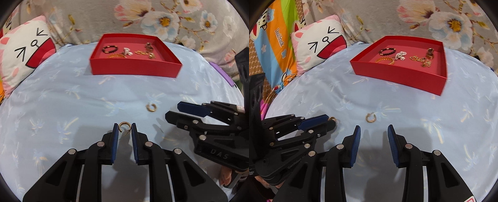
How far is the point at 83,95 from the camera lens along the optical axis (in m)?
0.183

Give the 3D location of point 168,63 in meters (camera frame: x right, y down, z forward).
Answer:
(0.110, -0.095, 0.209)

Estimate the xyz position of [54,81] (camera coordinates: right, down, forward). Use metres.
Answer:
(-0.203, -0.056, 0.217)

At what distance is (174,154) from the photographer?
0.199 ft

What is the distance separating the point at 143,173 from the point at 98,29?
0.569m

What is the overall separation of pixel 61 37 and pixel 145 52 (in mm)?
471

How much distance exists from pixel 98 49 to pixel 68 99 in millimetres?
194

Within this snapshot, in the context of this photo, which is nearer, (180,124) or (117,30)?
(180,124)

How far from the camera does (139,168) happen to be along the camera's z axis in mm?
103

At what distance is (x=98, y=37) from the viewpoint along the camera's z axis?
42.7cm

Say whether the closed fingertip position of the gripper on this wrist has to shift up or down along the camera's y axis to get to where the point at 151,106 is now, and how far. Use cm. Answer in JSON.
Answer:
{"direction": "up", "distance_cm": 2.5}

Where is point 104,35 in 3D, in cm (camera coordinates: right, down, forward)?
(-8.7, -28.4, 33.9)

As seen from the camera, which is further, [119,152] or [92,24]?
[92,24]

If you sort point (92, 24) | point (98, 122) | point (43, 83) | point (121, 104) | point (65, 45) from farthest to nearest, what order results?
1. point (65, 45)
2. point (92, 24)
3. point (43, 83)
4. point (121, 104)
5. point (98, 122)

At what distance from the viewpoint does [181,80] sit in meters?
0.242

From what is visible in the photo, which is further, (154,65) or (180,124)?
(154,65)

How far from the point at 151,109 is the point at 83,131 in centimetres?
12.2

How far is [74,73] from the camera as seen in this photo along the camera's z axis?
0.240 meters

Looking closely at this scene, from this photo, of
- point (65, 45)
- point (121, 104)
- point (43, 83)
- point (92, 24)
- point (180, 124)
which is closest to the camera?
point (180, 124)

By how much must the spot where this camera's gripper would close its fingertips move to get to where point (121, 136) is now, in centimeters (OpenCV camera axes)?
(-0.4, 1.7, 0.3)

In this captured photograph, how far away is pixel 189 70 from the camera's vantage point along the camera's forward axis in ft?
0.951

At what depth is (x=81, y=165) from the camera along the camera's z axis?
64 millimetres

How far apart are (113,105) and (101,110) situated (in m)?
0.022

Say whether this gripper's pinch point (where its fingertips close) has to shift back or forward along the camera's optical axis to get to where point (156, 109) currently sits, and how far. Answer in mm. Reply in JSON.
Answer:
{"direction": "forward", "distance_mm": 40}

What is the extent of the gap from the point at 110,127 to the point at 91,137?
34 mm

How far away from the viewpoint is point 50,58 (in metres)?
0.302

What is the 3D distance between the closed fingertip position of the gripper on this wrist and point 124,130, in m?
0.014
